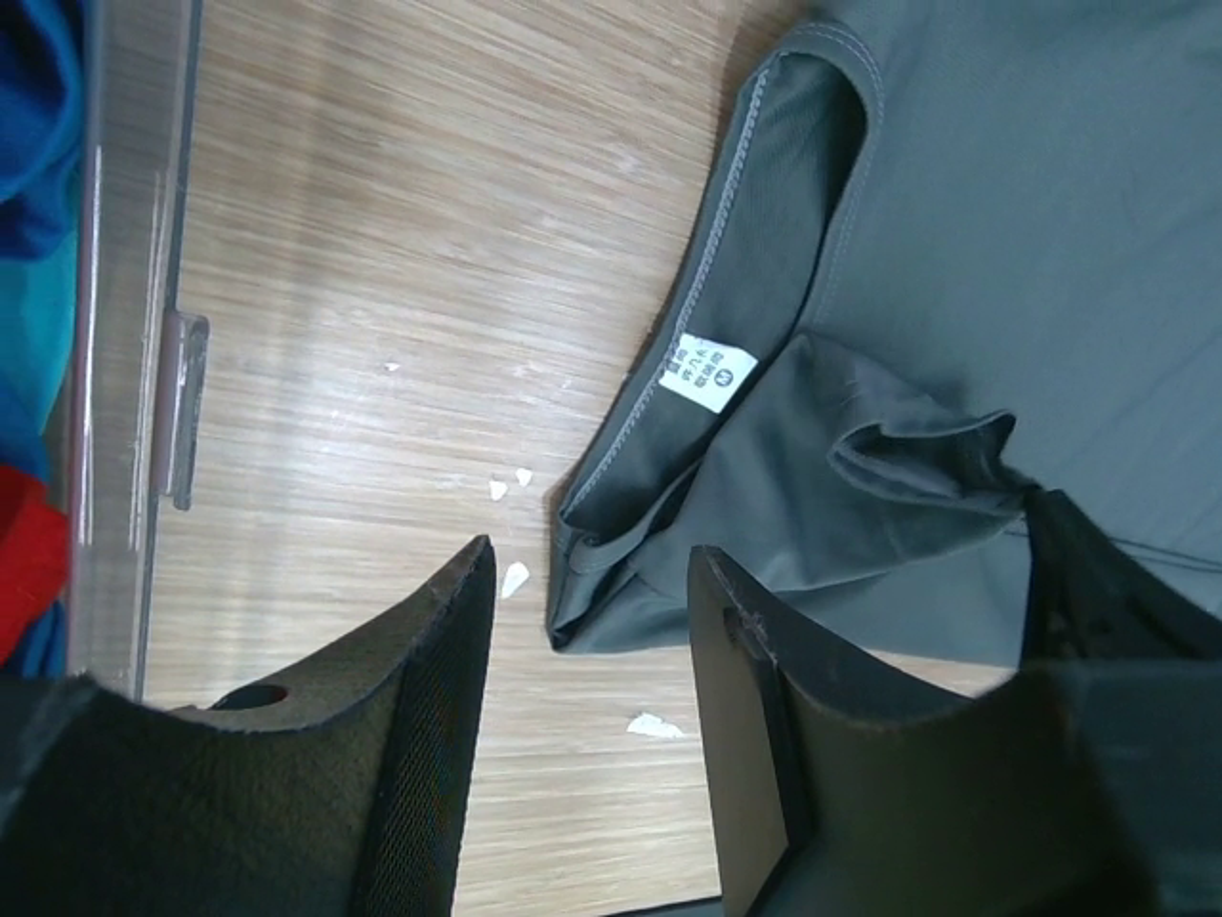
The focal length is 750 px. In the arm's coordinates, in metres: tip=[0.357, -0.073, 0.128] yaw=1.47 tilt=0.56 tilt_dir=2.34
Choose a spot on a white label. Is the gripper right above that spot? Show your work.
White label: at (707, 371)
Spot straight below the gripper: (466, 373)
Error right in the image ≈ 0.086 m
Error up in the image ≈ -0.009 m
Image right, in the arm's axes = (cos(yaw), sin(yaw)) = (cos(1.47), sin(1.47)) = (0.101, 0.995)
Image up, in the arm's axes = (-sin(yaw), cos(yaw)) = (-0.995, 0.101)
Move = error right × image right + error up × image up = 0.086 × (0.101, 0.995) + (-0.009) × (-0.995, 0.101) = (0.018, 0.085) m
Target = tip + move = (0.357, -0.073) + (0.018, 0.085) = (0.375, 0.012) m
Distance to move = √(0.018² + 0.085²) = 0.087 m
Lined up (within 0.02 m)? 0.087 ≥ 0.02, so no
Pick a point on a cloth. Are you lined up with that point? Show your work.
Cloth: at (978, 218)
Spot straight below the gripper: (466, 373)
Error right in the image ≈ 0.206 m
Error up in the image ≈ 0.039 m
Image right, in the arm's axes = (cos(yaw), sin(yaw)) = (cos(1.47), sin(1.47)) = (0.101, 0.995)
Image up, in the arm's axes = (-sin(yaw), cos(yaw)) = (-0.995, 0.101)
Move = error right × image right + error up × image up = 0.206 × (0.101, 0.995) + 0.039 × (-0.995, 0.101) = (-0.018, 0.209) m
Target = tip + move = (0.357, -0.073) + (-0.018, 0.209) = (0.339, 0.136) m
Distance to move = √((-0.018)² + 0.209²) = 0.210 m
Lined up (within 0.02 m)? 0.210 ≥ 0.02, so no
